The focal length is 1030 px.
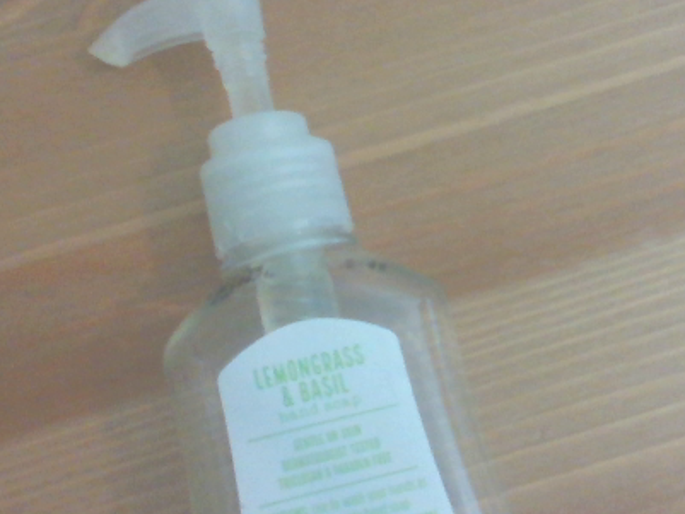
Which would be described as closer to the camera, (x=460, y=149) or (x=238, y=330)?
(x=238, y=330)

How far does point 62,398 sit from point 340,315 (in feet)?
0.228

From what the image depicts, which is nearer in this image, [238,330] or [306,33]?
[238,330]

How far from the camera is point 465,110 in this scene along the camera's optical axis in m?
0.226

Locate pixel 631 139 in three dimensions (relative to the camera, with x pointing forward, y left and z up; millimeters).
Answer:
(224, -63, 26)

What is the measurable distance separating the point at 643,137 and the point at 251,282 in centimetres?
9.5

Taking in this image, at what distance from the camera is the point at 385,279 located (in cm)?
19.1

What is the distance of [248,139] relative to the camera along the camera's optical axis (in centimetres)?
19.8

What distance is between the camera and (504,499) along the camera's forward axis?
212 millimetres

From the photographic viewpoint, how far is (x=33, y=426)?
218 millimetres

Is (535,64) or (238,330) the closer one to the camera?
(238,330)

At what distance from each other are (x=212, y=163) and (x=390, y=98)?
1.85 inches

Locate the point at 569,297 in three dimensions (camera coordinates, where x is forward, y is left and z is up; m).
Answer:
(0.219, -0.049, -0.009)

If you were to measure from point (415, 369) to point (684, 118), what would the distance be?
0.291 ft

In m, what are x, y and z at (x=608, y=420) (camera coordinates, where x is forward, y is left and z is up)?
(0.215, -0.056, -0.034)

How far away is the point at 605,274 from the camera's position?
21.9cm

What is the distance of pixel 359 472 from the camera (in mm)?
180

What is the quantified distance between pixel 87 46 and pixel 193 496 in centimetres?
10.0

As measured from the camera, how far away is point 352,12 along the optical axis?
231 millimetres

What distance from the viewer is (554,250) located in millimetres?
221
